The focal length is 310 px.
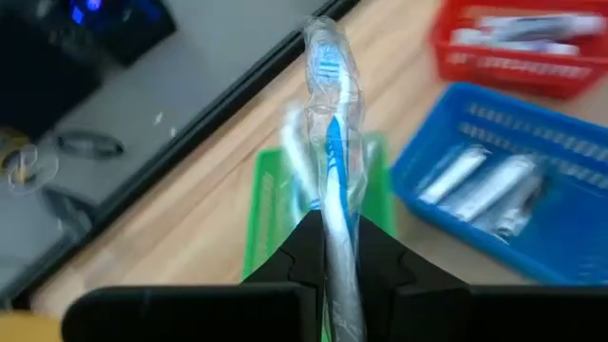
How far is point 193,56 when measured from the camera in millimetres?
1866

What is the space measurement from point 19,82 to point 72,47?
1.137 ft

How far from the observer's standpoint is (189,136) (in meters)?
0.36

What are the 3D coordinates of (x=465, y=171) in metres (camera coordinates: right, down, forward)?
(0.137, -0.002, 0.265)

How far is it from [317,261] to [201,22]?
230.3 centimetres

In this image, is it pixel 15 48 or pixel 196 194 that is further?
pixel 15 48

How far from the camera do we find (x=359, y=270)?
78 millimetres

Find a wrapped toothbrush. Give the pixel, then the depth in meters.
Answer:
(332, 123), 0.127 meters

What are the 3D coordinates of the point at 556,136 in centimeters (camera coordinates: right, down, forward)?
(18.7, -2.8, 22.7)

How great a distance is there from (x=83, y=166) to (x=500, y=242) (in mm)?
1993

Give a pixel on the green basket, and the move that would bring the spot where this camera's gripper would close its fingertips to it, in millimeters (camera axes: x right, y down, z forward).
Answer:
(275,199), offset (-36, 2, 148)

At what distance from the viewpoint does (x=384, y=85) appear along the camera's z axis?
1.130ft

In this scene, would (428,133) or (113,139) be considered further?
(113,139)

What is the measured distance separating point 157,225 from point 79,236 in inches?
3.40

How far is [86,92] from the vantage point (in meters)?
1.93

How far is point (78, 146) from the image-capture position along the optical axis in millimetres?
1541

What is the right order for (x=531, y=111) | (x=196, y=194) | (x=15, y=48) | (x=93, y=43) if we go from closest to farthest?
1. (x=531, y=111)
2. (x=196, y=194)
3. (x=15, y=48)
4. (x=93, y=43)

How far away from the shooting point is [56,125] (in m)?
1.88

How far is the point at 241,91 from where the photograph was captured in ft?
1.23
